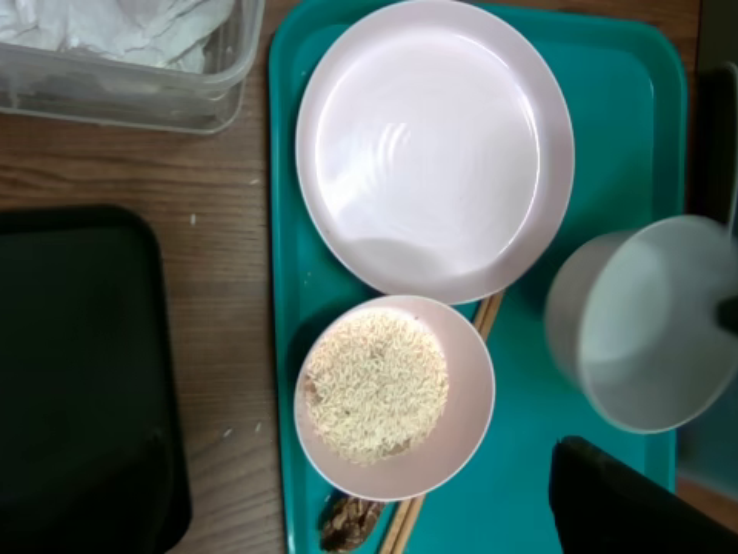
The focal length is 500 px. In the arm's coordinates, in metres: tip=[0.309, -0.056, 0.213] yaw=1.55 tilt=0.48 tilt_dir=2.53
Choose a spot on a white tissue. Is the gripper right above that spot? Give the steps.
White tissue: pixel (137, 31)
Spot straight below the gripper: (260, 312)
Error right in the picture ≈ -0.063 m
Error up in the picture ≈ 0.146 m
Picture right, in the arm's axes = (cos(yaw), sin(yaw)) = (cos(1.55), sin(1.55)) = (0.021, 1.000)
Picture up, in the arm's axes = (-sin(yaw), cos(yaw)) = (-1.000, 0.021)
Move = error right × picture right + error up × picture up = -0.063 × (0.021, 1.000) + 0.146 × (-1.000, 0.021) = (-0.147, -0.060) m
Target = tip + move = (0.309, -0.056) + (-0.147, -0.060) = (0.162, -0.116) m
Distance to move = √((-0.147)² + (-0.060)²) = 0.159 m
Lined up (within 0.02 m)? 0.159 ≥ 0.02, so no
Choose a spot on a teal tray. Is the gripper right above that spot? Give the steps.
Teal tray: pixel (612, 59)
Spot straight below the gripper: (260, 312)
Error right in the picture ≈ 0.251 m
Error up in the picture ≈ 0.178 m
Picture right, in the arm's axes = (cos(yaw), sin(yaw)) = (cos(1.55), sin(1.55)) = (0.021, 1.000)
Picture up, in the arm's axes = (-sin(yaw), cos(yaw)) = (-1.000, 0.021)
Move = error right × picture right + error up × picture up = 0.251 × (0.021, 1.000) + 0.178 × (-1.000, 0.021) = (-0.173, 0.255) m
Target = tip + move = (0.309, -0.056) + (-0.173, 0.255) = (0.136, 0.199) m
Distance to move = √((-0.173)² + 0.255²) = 0.308 m
Lined up (within 0.02 m)? 0.308 ≥ 0.02, so no
